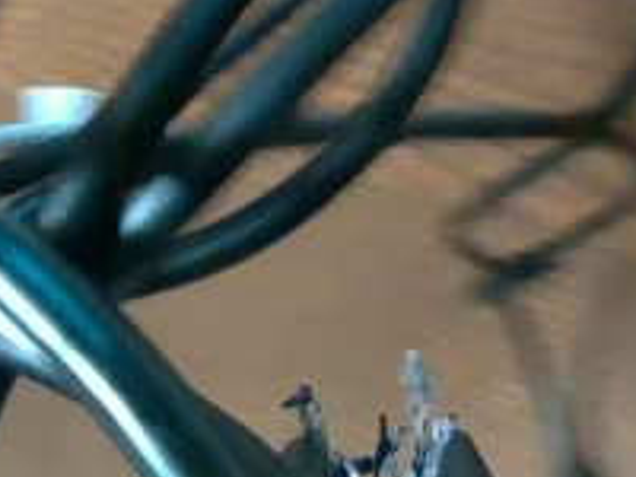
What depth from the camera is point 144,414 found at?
7.1 cm

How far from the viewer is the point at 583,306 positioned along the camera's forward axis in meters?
0.325

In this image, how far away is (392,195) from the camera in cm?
39.0

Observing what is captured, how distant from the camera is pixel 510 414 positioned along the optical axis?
32.5cm

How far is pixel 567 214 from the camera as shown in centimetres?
34.1

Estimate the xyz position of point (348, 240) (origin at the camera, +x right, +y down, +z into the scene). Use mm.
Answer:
(12, 0, 395)

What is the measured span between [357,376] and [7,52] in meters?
0.359

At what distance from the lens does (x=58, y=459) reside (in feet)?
1.457

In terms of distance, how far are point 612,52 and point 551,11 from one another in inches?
1.36

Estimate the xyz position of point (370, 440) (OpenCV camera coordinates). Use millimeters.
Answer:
(18, 67, 354)

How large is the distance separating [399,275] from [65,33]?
11.94 inches

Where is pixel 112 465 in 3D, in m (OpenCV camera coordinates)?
(-0.081, 0.090, 0.423)

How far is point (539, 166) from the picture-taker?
356mm

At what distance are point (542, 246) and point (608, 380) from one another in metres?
0.053

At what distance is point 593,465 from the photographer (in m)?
0.303

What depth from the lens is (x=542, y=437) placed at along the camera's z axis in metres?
0.317
